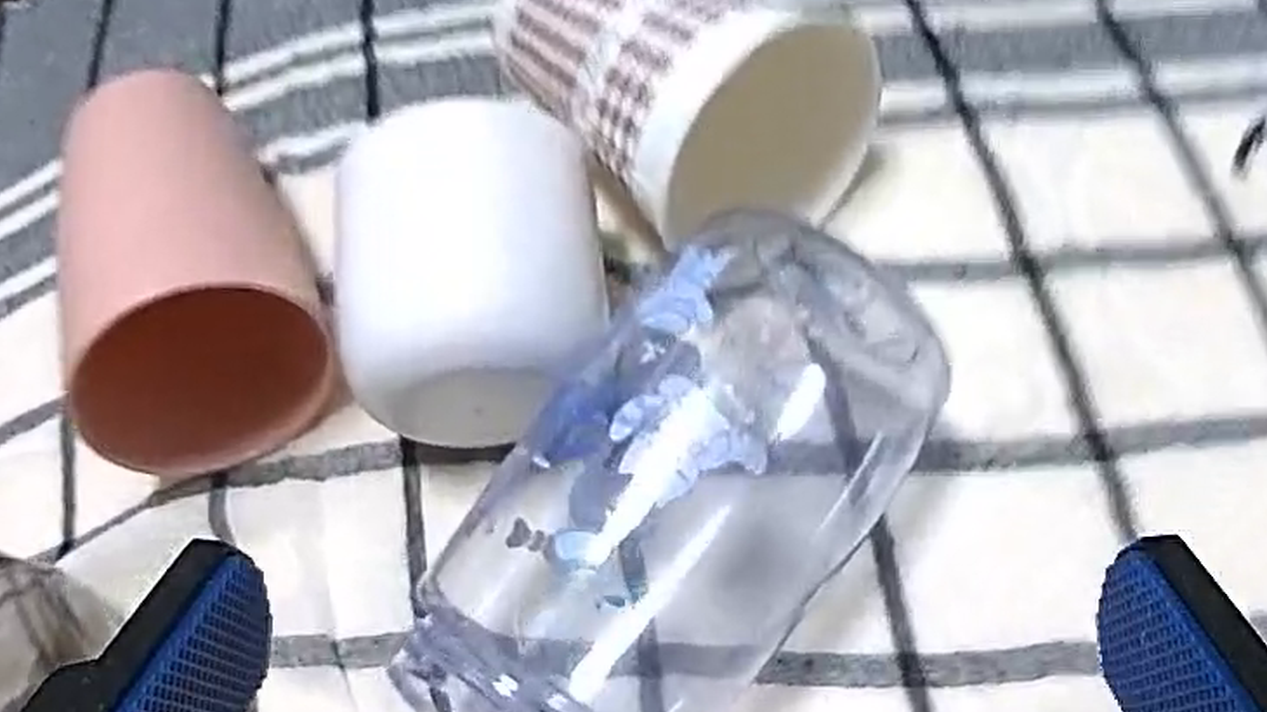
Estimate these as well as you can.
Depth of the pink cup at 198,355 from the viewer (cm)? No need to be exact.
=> About 27 centimeters
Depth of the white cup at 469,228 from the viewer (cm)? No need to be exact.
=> About 24 centimeters
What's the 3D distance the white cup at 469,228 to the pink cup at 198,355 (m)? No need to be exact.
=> About 0.10 meters
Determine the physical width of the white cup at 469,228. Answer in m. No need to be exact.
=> About 0.06 meters
